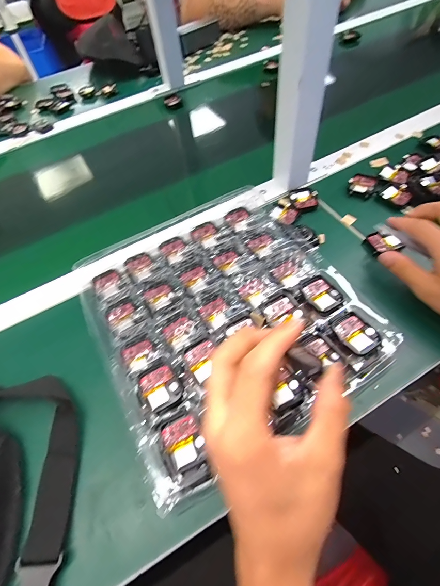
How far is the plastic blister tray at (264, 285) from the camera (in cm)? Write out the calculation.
Endpoints: (151, 492), (404, 336)
Actual size: about 34.2 cm
Size in pixels = sqrt((404 - 151)^2 + (492 - 336)^2) = 297 px
Focal length: about 300 px
Depth = focal length * actual size / size in pixels = 300 * 34.2 / 297 = 34.5 cm
